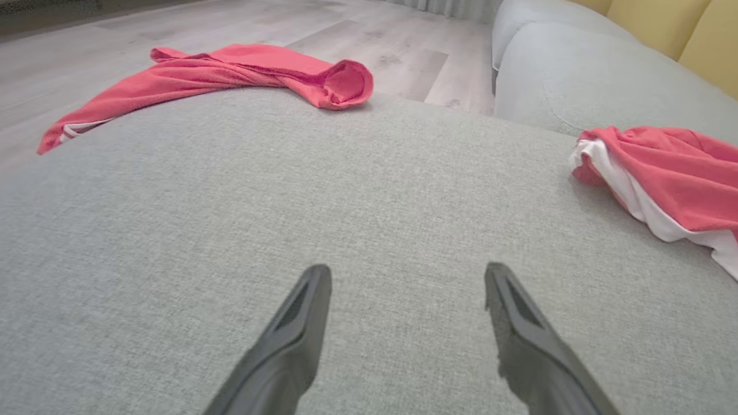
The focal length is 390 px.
the garment located at (685,187) z distance from camera = 25.0 centimeters
depth reading for pixel (474,261) = 23.1 centimeters
pixel (10,132) distance from viewpoint = 102.0 centimeters
lens-to-pixel (472,6) distance = 336.1 centimeters
pixel (93,146) distance to camera = 32.1 centimeters
